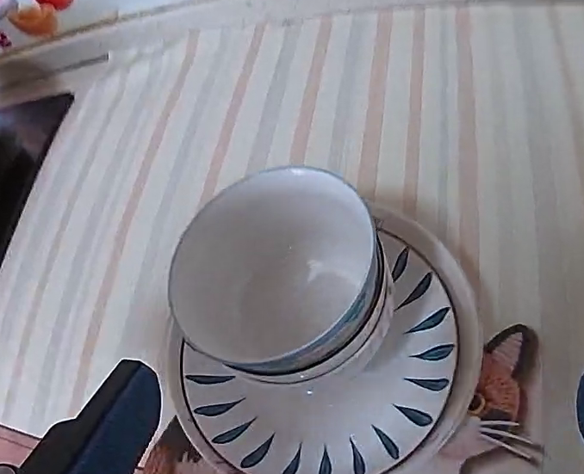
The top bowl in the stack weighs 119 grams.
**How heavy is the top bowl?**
119 grams.

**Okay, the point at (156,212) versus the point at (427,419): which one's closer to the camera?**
The point at (427,419).

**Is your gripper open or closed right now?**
My gripper is open, with its dark fingers apart at the left and right edges of the view.

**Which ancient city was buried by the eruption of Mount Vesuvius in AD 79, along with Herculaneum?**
Pompeii was buried by that eruption.

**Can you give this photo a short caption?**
Stacked bowls rest on a leaf-patterned plate over a striped cloth.

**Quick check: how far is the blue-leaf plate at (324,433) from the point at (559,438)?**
5.5 inches.

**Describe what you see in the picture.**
A small stack of bowls with pale insides sits on a white plate decorated with dark blue-green leaf shapes, on a striped surface with a cat picture partly showing beside the plate.

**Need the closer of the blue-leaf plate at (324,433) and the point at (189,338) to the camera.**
The point at (189,338).

